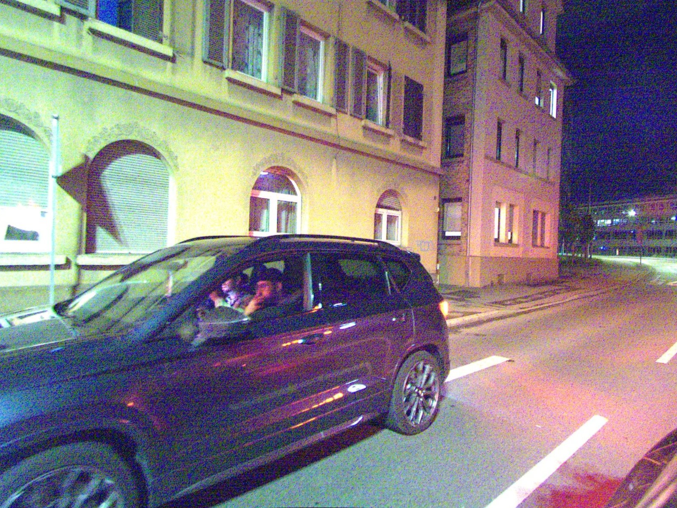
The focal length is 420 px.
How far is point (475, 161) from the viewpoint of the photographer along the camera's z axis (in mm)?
15929

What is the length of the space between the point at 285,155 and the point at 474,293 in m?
7.89

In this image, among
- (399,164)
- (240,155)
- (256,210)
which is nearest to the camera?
(240,155)

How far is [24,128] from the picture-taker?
5.73m

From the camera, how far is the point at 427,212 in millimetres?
13110

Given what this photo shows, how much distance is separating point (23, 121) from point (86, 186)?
1111 millimetres

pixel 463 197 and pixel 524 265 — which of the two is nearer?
pixel 463 197

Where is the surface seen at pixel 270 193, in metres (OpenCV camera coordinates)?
(-1.48, -1.26, 9.00)

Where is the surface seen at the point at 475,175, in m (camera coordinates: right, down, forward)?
(5.09, -2.83, 15.93)

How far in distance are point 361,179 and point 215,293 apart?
25.6 ft

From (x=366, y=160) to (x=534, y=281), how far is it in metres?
10.9

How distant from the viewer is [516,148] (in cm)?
1767

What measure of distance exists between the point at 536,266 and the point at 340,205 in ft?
43.2

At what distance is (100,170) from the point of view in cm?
648

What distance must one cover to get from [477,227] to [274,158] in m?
9.72

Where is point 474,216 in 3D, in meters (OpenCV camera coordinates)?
(5.08, -1.36, 15.94)

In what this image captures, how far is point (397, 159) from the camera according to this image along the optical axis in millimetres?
11812

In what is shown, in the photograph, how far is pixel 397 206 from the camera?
1237 centimetres

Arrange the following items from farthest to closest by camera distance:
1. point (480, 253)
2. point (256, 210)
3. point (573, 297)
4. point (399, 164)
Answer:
point (480, 253) → point (573, 297) → point (399, 164) → point (256, 210)

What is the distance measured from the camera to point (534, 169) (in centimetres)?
1935

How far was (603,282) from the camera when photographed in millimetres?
19261

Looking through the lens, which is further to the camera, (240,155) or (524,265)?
(524,265)

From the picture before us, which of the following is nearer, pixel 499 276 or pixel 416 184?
pixel 416 184
